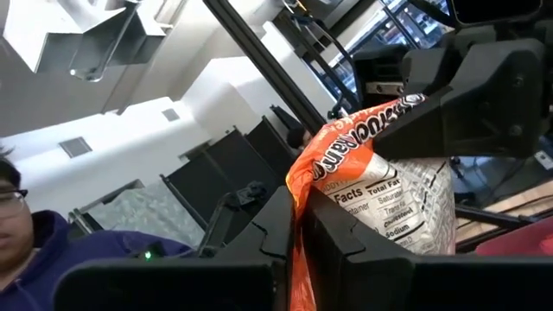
### quick q: the packet at (380, 207) under 0.045 metres from the cam?
No.

### Does the gap between the lens and the spot at (269, 180) exceed 8 metres?
No.

### whats closer to the camera the spot at (486, 135) or the spot at (79, 20)
The spot at (486, 135).

### Does the spot at (22, 90) fall at a range of less than 1 metre from the camera?
No.

